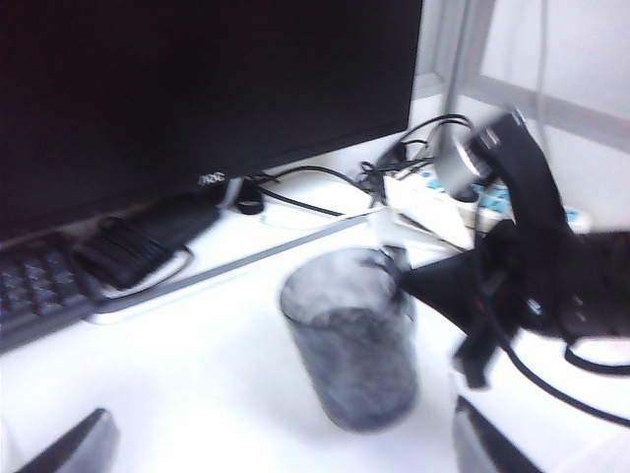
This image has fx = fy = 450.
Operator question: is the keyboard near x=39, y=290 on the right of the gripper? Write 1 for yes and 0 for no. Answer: 0
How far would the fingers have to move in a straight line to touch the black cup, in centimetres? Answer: 16.0
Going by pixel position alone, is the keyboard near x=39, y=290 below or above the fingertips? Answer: above
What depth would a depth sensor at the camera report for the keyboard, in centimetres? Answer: 40.0
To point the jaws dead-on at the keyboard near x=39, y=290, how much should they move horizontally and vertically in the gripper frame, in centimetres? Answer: 24.5 to the left, then 15.5 down
